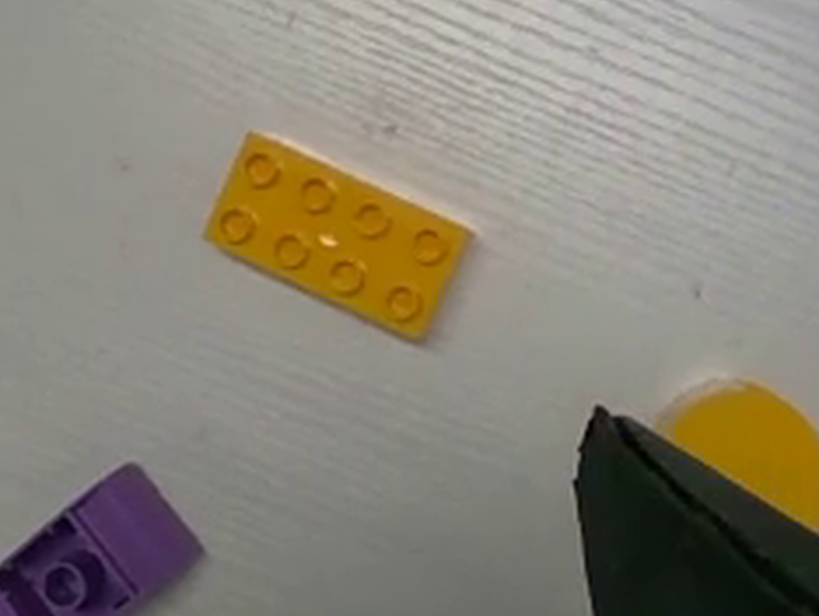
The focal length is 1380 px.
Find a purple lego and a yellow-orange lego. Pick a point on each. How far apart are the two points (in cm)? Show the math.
Purple lego: at (117, 547), depth ≈ 36.7 cm
Yellow-orange lego: at (313, 225), depth ≈ 35.7 cm
Difference across the image ≈ 10.0 cm
Depth difference = 36.7 − 35.7 = 1.0 cm
Straight-line distance = √(difference across the image² + depth difference²) = √(10.0² + 1.0²) = 10.0 cm
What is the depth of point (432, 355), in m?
0.370
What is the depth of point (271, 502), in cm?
38.0
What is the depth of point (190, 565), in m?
0.384
